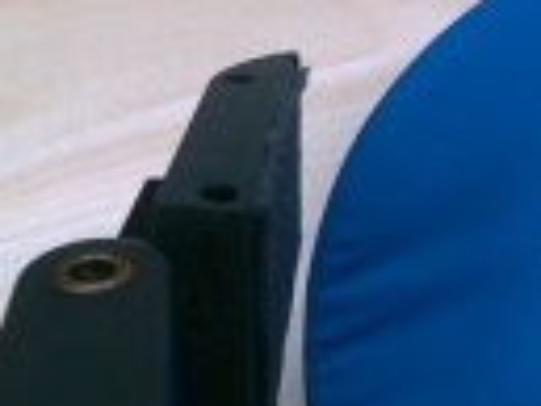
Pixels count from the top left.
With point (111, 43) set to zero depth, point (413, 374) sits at -5.2 centimetres.
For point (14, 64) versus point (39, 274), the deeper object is point (14, 64).
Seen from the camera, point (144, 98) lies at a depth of 18.4 centimetres.
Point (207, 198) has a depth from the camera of 8.4 centimetres.
